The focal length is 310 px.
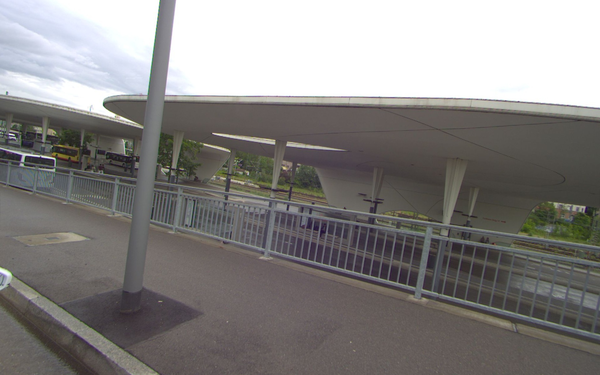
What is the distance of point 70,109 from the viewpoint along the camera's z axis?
2965 centimetres

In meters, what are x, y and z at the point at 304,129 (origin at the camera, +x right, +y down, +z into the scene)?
(0.15, -2.73, 13.24)

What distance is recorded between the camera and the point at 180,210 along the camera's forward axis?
659cm

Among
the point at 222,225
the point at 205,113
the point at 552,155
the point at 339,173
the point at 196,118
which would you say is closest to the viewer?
the point at 222,225

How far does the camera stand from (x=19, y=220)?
6.44m

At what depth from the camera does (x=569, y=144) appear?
28.9ft

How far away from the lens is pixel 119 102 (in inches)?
693

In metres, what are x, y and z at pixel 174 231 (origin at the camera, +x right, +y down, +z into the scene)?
(-2.70, 0.73, 6.55)

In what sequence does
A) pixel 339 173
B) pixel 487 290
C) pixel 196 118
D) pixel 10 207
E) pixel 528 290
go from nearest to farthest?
pixel 10 207
pixel 196 118
pixel 487 290
pixel 528 290
pixel 339 173

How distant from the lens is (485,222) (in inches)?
1531

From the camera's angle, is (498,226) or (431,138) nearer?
(431,138)

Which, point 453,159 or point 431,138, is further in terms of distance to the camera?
point 453,159

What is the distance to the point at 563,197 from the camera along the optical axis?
2594 centimetres

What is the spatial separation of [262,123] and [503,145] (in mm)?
9421

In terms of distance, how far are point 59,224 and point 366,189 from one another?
4326 cm

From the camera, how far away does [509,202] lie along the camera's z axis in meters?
37.4

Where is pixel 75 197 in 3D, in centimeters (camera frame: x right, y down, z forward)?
(-654, 3, 893)

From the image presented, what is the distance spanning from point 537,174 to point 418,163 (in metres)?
5.37

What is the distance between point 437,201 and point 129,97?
37.8 metres

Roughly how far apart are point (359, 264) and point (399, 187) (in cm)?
2593

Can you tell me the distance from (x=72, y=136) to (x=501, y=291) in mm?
84338

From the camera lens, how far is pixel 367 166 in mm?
25611

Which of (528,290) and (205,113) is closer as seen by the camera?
(205,113)
